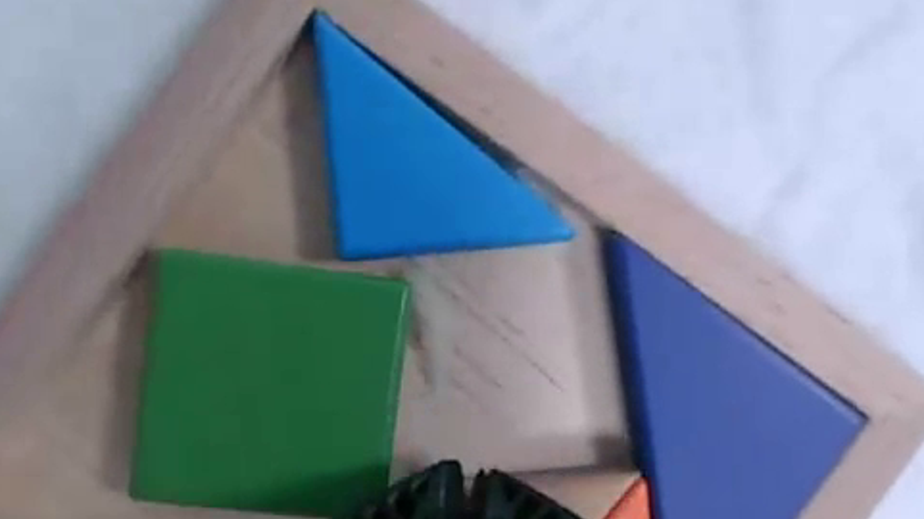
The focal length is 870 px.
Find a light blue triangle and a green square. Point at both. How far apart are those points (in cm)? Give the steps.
Light blue triangle: at (406, 162), depth ~ 12.7 cm
Green square: at (269, 385), depth ~ 12.8 cm
Offset across the image ~ 3.8 cm
Depth offset = 12.8 - 12.7 = 0.1 cm
Total distance = sqrt(offset across the image**2 + depth offset**2) = sqrt(3.8**2 + 0.1**2) = 3.8 cm
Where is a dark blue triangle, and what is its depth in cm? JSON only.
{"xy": [717, 418], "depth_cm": 13.2}
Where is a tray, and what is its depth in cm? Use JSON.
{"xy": [104, 210], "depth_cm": 13.0}
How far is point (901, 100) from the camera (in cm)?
13.8
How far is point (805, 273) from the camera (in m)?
0.138
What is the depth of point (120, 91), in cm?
13.0
